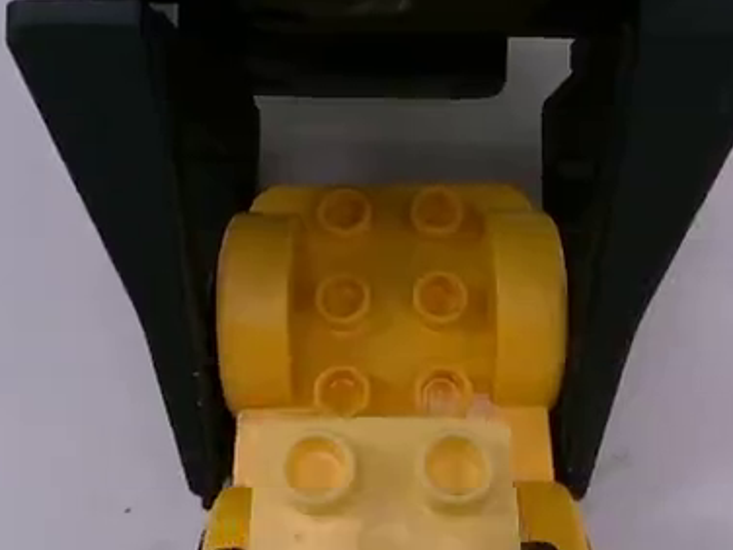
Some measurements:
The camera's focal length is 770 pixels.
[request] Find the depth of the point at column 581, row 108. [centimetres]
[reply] About 12 cm from the camera.
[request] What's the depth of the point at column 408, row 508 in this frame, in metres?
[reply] Approximately 0.09 m.
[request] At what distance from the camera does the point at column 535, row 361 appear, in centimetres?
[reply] Depth: 11 cm.
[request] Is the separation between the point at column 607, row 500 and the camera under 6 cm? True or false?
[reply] False.
